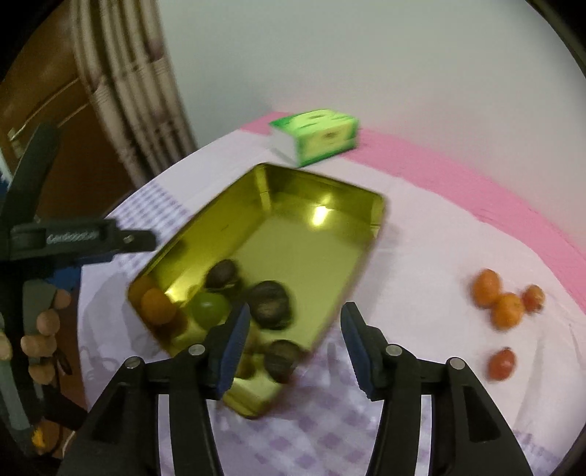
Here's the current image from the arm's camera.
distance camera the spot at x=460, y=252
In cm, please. The camera is 21.7cm from the spot at x=460, y=252.
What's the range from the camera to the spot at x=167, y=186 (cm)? Estimated at 36.8cm.
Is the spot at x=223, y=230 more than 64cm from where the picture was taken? Nope
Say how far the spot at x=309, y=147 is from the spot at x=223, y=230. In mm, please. The distance is about 185mm.
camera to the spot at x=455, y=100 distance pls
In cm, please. Depth: 25.6cm.
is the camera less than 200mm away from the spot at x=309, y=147 Nope
